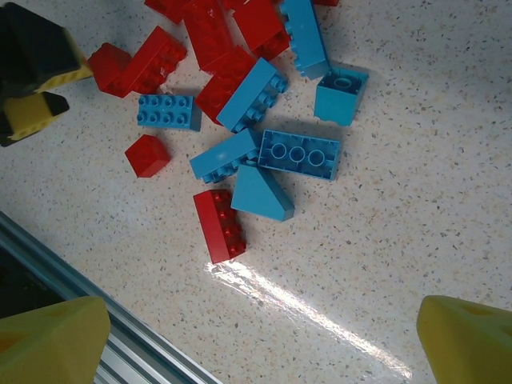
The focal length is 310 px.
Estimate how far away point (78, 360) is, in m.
0.08
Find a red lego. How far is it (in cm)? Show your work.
Position in the image: (226, 244)
Opposite edges: (210, 190), (230, 258)
Span in pixels = √((230 - 210)² + (258 - 190)²) = 71 px
Physical span ≈ 6.2 cm
Distance from the camera = focal length × physical span / span in pixels = 310 × 6.2 / 71 = 27.1 cm
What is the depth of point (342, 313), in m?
0.27
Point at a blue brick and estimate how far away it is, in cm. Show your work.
Position in the image: (257, 94)
Opposite edges: (229, 130), (276, 69)
Span in pixels = √((276 - 229)² + (130 - 69)²) = 77 px
Physical span ≈ 6.2 cm
Distance from the camera = focal length × physical span / span in pixels = 310 × 6.2 / 77 = 25.0 cm
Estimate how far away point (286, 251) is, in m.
0.28
